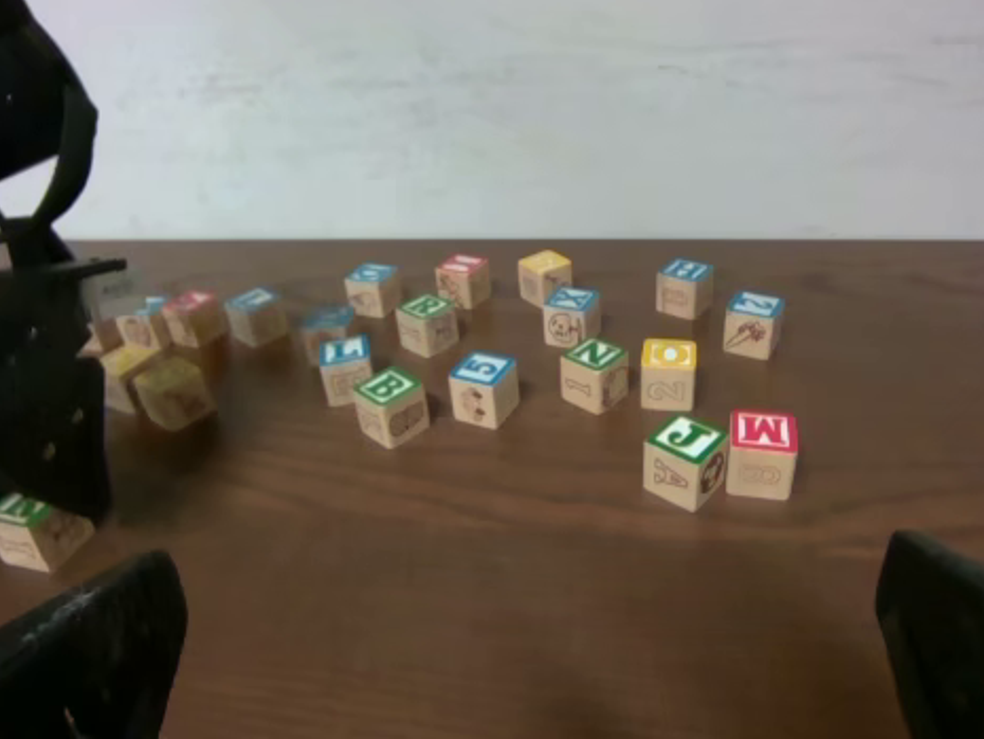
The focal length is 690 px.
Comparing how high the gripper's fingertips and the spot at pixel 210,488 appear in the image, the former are lower.
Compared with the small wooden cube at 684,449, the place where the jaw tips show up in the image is lower.
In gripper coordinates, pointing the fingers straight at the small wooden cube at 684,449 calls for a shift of 3.1 inches to the right and 4.1 inches down.
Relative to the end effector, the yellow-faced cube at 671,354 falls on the right.
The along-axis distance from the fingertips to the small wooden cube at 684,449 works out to 8.0 inches.
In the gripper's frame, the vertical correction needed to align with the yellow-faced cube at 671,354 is 3.6 inches down.
